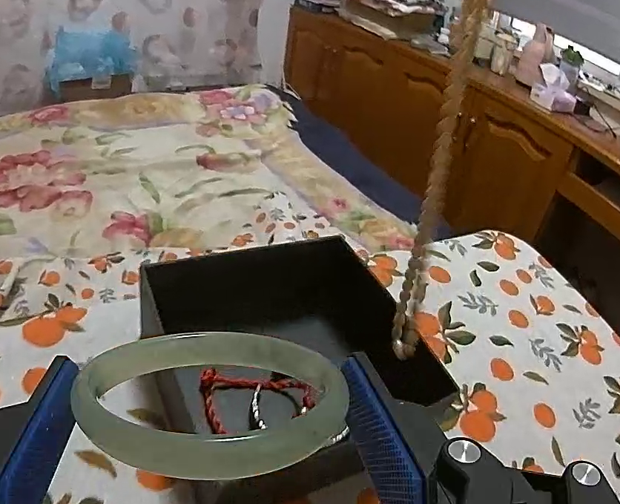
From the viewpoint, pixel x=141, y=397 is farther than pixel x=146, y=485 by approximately 37 mm.
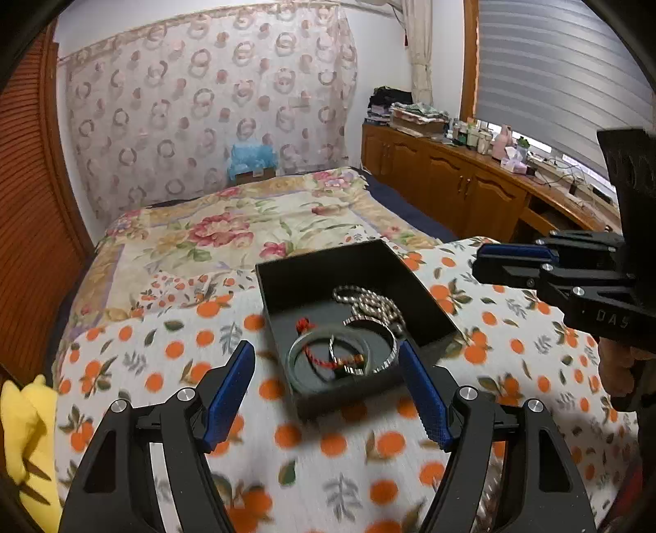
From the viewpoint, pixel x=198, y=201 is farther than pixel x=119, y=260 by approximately 407 mm.
